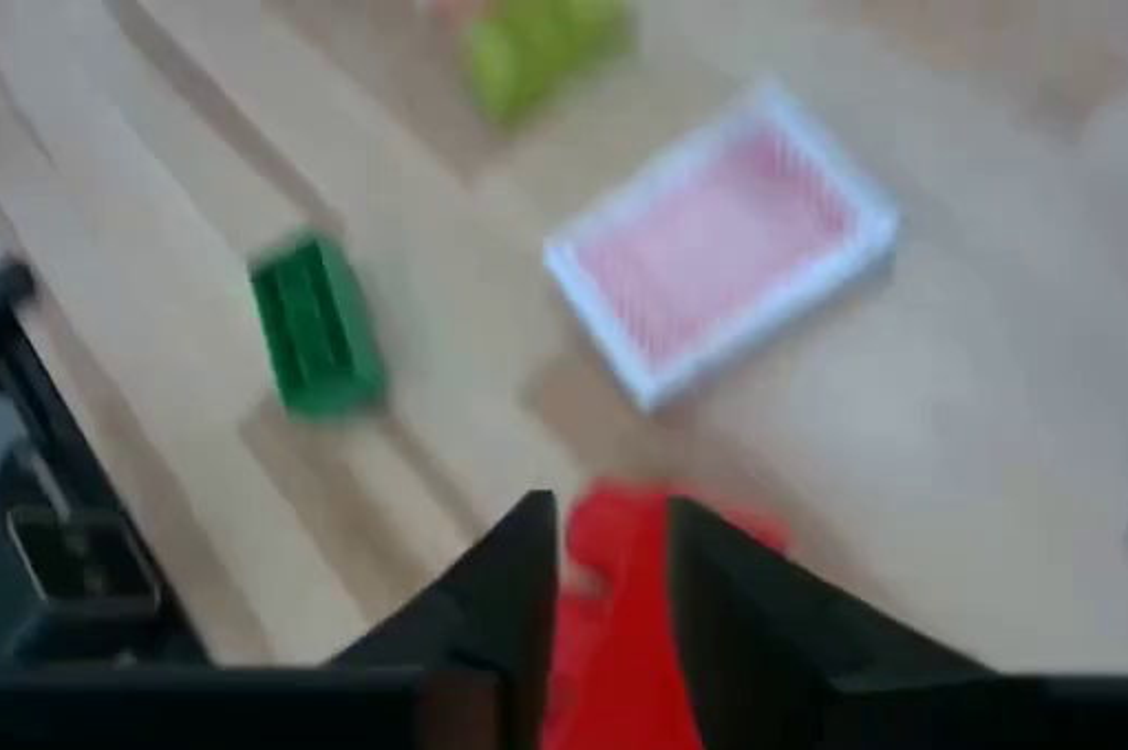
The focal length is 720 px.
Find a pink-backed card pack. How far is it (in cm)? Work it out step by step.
Position in the image: (751, 221)
Opposite edges: (587, 325), (847, 157)
Size in pixels = sqrt((847 - 587)^2 + (325 - 157)^2) = 310 px
Physical size ≈ 9.3 cm
Depth = focal length * physical size / size in pixels = 720 * 9.3 / 310 = 21.6 cm
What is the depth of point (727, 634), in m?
0.08
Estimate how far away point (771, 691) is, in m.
0.07
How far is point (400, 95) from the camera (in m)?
0.30
